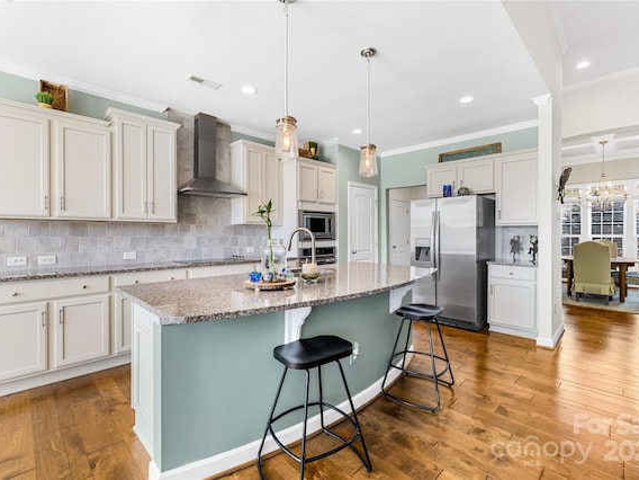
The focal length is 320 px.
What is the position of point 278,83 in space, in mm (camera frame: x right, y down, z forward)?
(-396, -1530, 3129)

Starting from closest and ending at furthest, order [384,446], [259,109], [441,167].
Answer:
[384,446] < [259,109] < [441,167]

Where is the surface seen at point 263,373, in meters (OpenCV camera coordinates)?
(-0.31, 0.75, 1.80)

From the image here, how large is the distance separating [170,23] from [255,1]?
2.20 ft

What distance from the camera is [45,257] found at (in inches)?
120

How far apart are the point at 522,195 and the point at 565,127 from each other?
1.26 m

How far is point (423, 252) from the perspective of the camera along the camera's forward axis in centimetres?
447

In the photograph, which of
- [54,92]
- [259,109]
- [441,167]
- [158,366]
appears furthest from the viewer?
[441,167]

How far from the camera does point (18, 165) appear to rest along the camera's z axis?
2.72 m

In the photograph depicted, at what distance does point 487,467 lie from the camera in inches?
66.0

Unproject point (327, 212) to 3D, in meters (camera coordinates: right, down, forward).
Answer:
(0.14, -0.43, 4.93)

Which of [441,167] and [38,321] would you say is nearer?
[38,321]

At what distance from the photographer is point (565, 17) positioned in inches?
112

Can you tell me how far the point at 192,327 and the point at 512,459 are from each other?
74.1 inches

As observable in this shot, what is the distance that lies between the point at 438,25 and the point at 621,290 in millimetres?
6150

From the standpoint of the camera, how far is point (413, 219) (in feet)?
15.0

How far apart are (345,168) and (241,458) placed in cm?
426

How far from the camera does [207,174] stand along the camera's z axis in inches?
155

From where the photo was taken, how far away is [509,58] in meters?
2.58

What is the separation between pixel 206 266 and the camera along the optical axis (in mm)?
3542

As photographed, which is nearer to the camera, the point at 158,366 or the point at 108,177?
the point at 158,366

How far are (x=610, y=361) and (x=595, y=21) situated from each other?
324 centimetres

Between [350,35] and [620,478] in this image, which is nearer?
[620,478]
